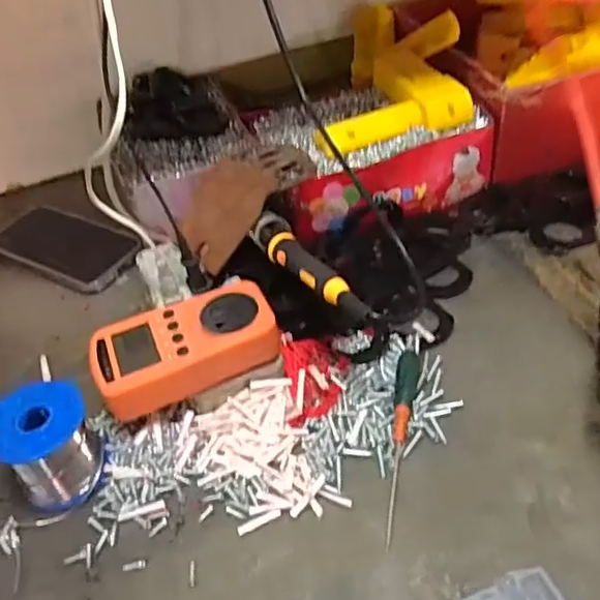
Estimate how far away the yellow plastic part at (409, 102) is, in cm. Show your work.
Opposite edges: (326, 129), (470, 93)
Real size: about 14.3 cm
Size in pixels = sqrt((470 - 326)^2 + (129 - 93)^2) = 148 px
Focal length: about 620 px
Depth = focal length * real size / size in pixels = 620 * 14.3 / 148 = 59.9 cm
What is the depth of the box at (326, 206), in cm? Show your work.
Opposite edges: (127, 204), (493, 128)
Real size: about 36.7 cm
Size in pixels = sqrt((493 - 127)^2 + (204 - 128)^2) = 374 px
Depth = focal length * real size / size in pixels = 620 * 36.7 / 374 = 60.8 cm
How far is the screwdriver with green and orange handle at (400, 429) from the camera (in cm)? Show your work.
Opposite edges: (418, 353), (386, 542)
Real size: about 12.7 cm
Size in pixels = sqrt((418 - 386)^2 + (542 - 353)^2) = 192 px
Depth = focal length * real size / size in pixels = 620 * 12.7 / 192 = 41.0 cm
